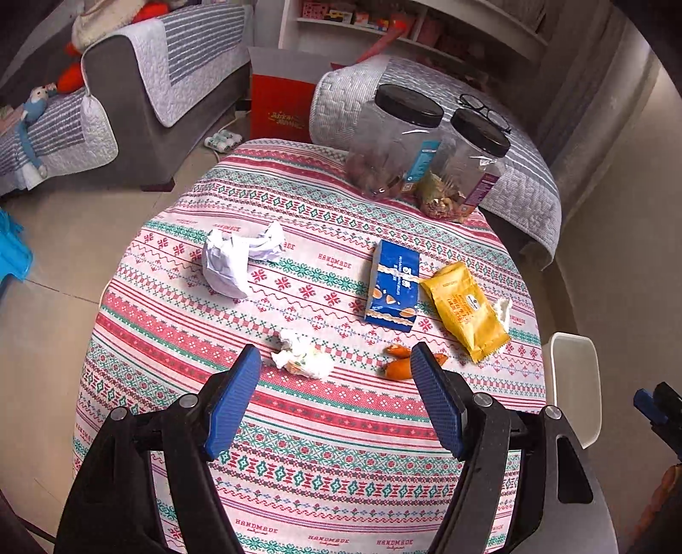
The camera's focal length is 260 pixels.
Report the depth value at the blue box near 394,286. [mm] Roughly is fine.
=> 287
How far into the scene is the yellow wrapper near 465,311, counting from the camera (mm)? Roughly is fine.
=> 285
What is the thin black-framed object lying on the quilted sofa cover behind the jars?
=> It is a pair of glasses.
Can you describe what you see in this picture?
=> A two-fingered gripper reaches over a table with a festive patterned cloth, holding crumpled tissues, a blue box, a yellow packet, some orange peel and two clear jars, with sofas behind it.
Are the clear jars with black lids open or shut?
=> They are shut.
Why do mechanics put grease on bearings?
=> Grease reduces friction and wear between the moving parts.
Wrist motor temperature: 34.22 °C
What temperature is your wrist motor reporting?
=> 34.22 °C
